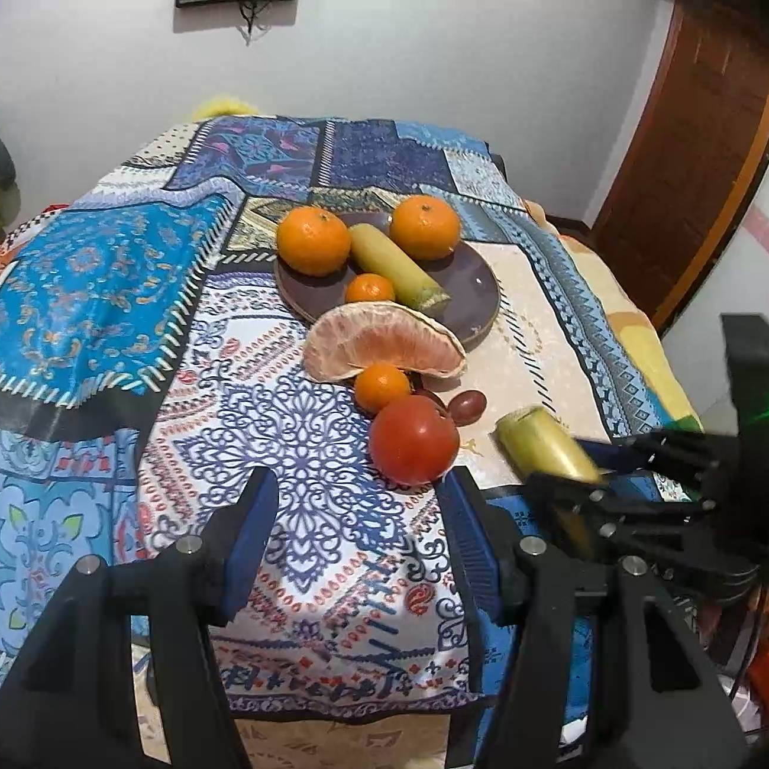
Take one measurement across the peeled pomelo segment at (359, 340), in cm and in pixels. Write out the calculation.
Real size ≈ 10.0 cm
Opposite edges: (304, 342), (458, 339)
Size in the image = sqrt((458 - 304)^2 + (342 - 339)^2) = 154 px
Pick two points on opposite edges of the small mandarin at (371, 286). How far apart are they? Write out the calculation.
Real size ≈ 3.4 cm
Opposite edges: (346, 288), (392, 286)
Size in the image = sqrt((392 - 346)^2 + (288 - 286)^2) = 46 px
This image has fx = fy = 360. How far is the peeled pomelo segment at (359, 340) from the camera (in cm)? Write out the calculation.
Distance from the camera = focal length * real size / size in the image = 360 * 10.0 / 154 = 23.4 cm
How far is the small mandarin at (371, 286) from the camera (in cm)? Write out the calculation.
Distance from the camera = focal length * real size / size in the image = 360 * 3.4 / 46 = 26.6 cm
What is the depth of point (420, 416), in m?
0.18
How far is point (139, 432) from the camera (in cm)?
16.7
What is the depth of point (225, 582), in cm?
6.5
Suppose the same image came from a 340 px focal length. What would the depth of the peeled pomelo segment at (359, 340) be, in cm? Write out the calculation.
Distance from the camera = focal length * real size / size in the image = 340 * 10.0 / 154 = 22.1 cm
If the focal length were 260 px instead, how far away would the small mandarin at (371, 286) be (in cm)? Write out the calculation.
Distance from the camera = focal length * real size / size in the image = 260 * 3.4 / 46 = 19.2 cm
